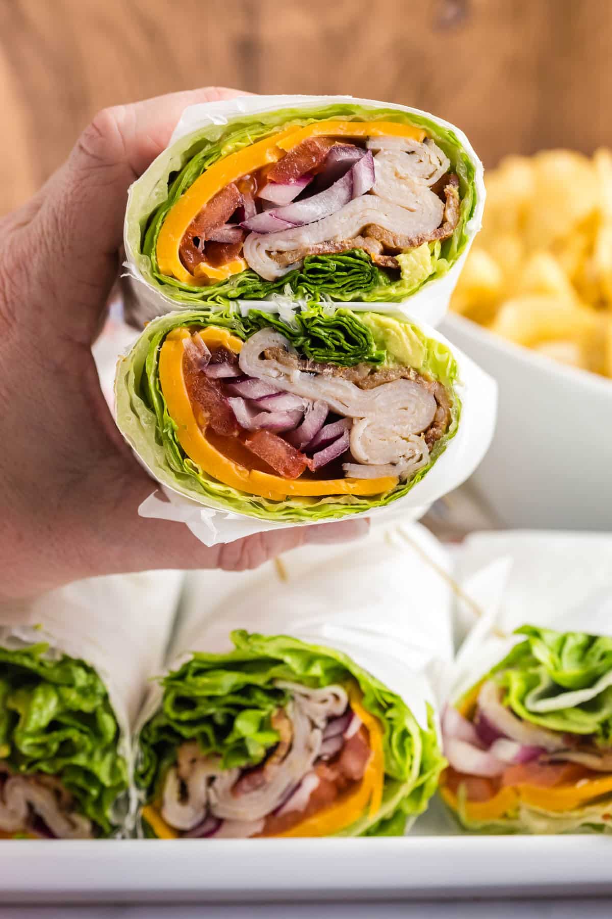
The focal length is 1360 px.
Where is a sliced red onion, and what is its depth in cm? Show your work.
Position in the image: (319, 201)
Opposite edges: (245, 229), (374, 173)
Span in the image = sqrt((374 - 245)**2 + (229 - 173)**2) = 141 px
Real span ~ 3.4 cm
Distance from the camera = focal length * real span / span in the image = 1360 * 3.4 / 141 = 32.8 cm
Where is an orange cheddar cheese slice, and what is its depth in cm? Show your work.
Position in the image: (240, 169)
Opposite edges: (156, 248), (394, 121)
Span in the image = sqrt((394 - 156)**2 + (248 - 121)**2) = 270 px
Real span ~ 6.4 cm
Distance from the camera = focal length * real span / span in the image = 1360 * 6.4 / 270 = 32.2 cm
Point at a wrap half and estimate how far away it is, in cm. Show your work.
Position in the image: (300, 411)
Opposite edges: (118, 400), (493, 419)
Span in the image = sqrt((493 - 118)**2 + (419 - 400)**2) = 375 px
Real span ~ 9.1 cm
Distance from the camera = focal length * real span / span in the image = 1360 * 9.1 / 375 = 33.0 cm
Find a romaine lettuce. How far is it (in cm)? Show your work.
Position in the image: (316, 268)
Opposite edges: (129, 211), (468, 219)
Span in the image = sqrt((468 - 129)**2 + (219 - 211)**2) = 339 px
Real span ~ 8.1 cm
Distance from the camera = focal length * real span / span in the image = 1360 * 8.1 / 339 = 32.5 cm
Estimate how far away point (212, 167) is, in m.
0.324
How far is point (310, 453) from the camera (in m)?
0.333
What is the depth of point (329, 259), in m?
0.326
